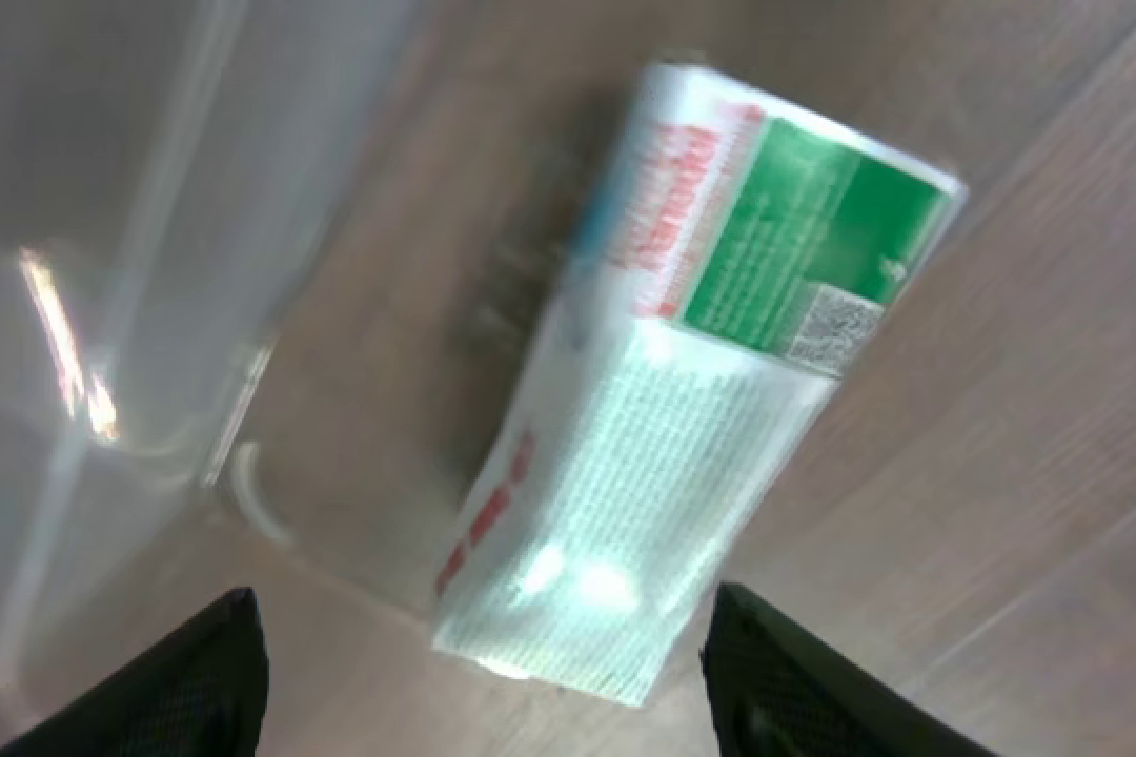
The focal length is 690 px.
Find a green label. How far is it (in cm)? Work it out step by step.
Location: (829, 223)
Opposite edges: (773, 351), (862, 154)
Size in the image = sqrt((862 - 773)^2 + (351 - 154)^2) = 216 px
Real size: about 3.3 cm
Distance = focal length * real size / size in the image = 690 * 3.3 / 216 = 10.5 cm
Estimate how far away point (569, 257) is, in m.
0.148
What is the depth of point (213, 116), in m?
0.148
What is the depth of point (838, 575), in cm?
17.2
